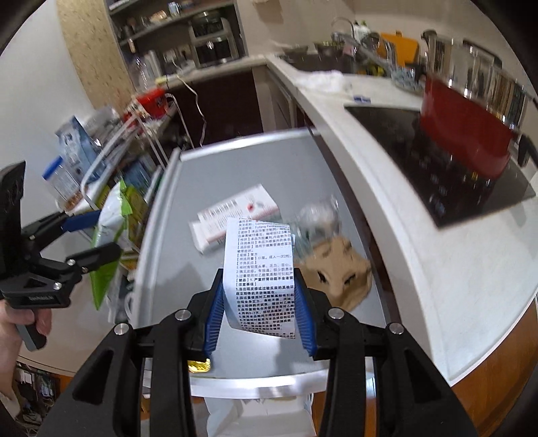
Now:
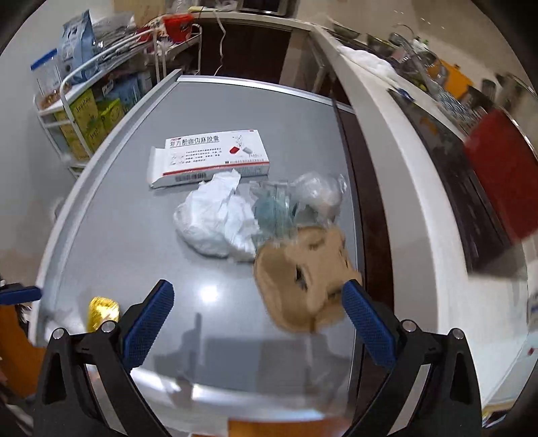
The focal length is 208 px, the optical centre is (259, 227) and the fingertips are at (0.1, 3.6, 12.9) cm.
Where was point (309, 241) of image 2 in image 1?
[322, 252]
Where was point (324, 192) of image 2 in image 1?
[322, 214]
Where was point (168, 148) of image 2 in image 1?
[203, 220]
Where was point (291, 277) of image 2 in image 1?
[317, 280]
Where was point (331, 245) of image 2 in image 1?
[337, 250]
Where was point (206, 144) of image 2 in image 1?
[229, 209]
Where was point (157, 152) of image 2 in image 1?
[195, 226]
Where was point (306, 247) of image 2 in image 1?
[321, 257]
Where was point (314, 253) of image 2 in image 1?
[327, 259]
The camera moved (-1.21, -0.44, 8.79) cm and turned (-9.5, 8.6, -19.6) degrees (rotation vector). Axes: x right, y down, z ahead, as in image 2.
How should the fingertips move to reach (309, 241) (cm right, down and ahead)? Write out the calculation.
Match in image 1: (322, 252)
Lens distortion: small
With the camera's turn undone = (322, 252) rotated by (9.5, -8.6, 19.6) degrees = (283, 231)
Disparity in x = 283 - 309 = -26 px
Pixels from centre = 283 - 259 = 24 px
Depth = (focal length * move right - pixels from centre * move ahead) / disparity = (208 * (-1.21) - 24 * 8.79) / (-26) = (-251.68 - 210.96) / (-26) = -462.64 / (-26) = 17.8 cm
Right of the camera ~ 4.4 cm
Down from the camera ~ 1.3 cm
Offset = (right, down, depth) - fingertips = (4.4, 1.3, 17.8) - (0.1, 3.6, 12.9) = (4.3, -2.3, 4.9) cm
Between the fingers? no
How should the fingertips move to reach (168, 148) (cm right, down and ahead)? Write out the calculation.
Match in image 1: (203, 220)
Lens distortion: too large to triangulate
Depth by eye ~ 23.0 cm
Right of the camera ~ -11.4 cm
Down from the camera ~ -9.9 cm
Offset = (right, down, depth) - fingertips = (-11.4, -9.9, 23.0) - (0.1, 3.6, 12.9) = (-11.5, -13.5, 10.1) cm
Between the fingers? no
